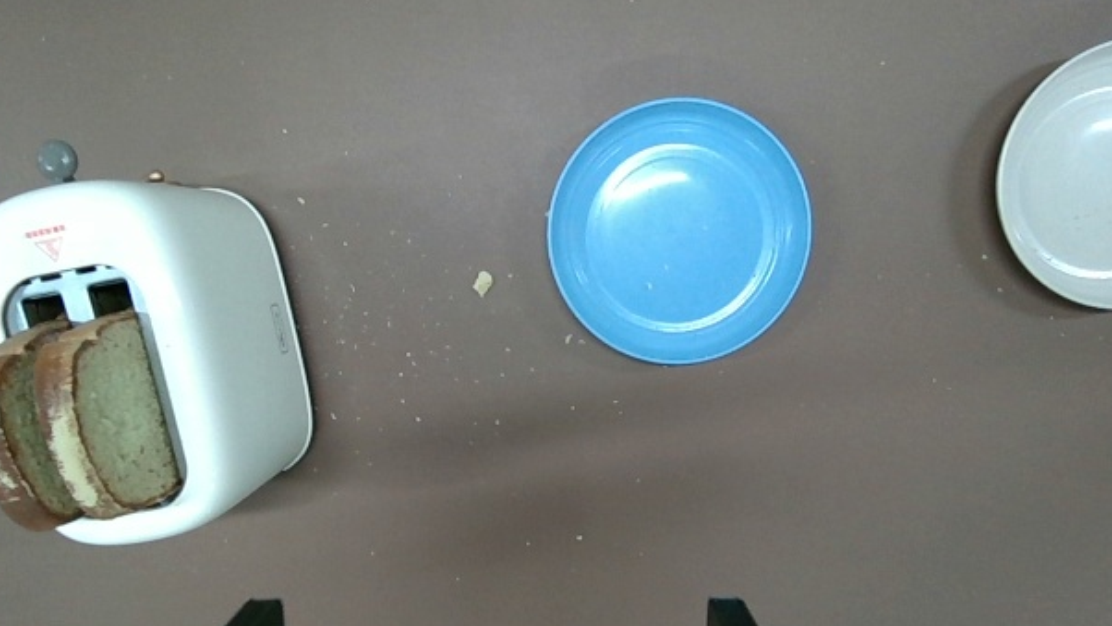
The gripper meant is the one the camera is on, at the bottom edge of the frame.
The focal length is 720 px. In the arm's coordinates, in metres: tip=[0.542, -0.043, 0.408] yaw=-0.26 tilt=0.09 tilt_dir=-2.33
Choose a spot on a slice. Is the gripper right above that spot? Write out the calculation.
Slice: at (100, 410)
Going straight down, the gripper lands at: (552, 335)
Offset right in the image ≈ -0.233 m
Offset up in the image ≈ -0.004 m
Image right, in the arm's axes = (cos(yaw), sin(yaw)) = (cos(-0.26), sin(-0.26)) = (0.966, -0.257)
Image up, in the arm's axes = (-sin(yaw), cos(yaw)) = (0.257, 0.966)
Move = offset right × image right + offset up × image up = -0.233 × (0.966, -0.257) + (-0.004) × (0.257, 0.966) = (-0.226, 0.056) m
Target = tip + move = (0.542, -0.043) + (-0.226, 0.056) = (0.316, 0.013) m
Length of the move = √((-0.226)² + 0.056²) = 0.233 m
Lined up (within 0.02 m)? 0.233 ≥ 0.02, so no
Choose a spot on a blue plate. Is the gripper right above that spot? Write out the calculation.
Blue plate: at (678, 239)
Going straight down, the gripper lands at: (552, 335)
Offset right in the image ≈ 0.099 m
Offset up in the image ≈ 0.075 m
Image right, in the arm's axes = (cos(yaw), sin(yaw)) = (cos(-0.26), sin(-0.26)) = (0.966, -0.257)
Image up, in the arm's axes = (-sin(yaw), cos(yaw)) = (0.257, 0.966)
Move = offset right × image right + offset up × image up = 0.099 × (0.966, -0.257) + 0.075 × (0.257, 0.966) = (0.115, 0.047) m
Target = tip + move = (0.542, -0.043) + (0.115, 0.047) = (0.657, 0.004) m
Length of the move = √(0.115² + 0.047²) = 0.124 m
Lined up (within 0.02 m)? 0.124 ≥ 0.02, so no
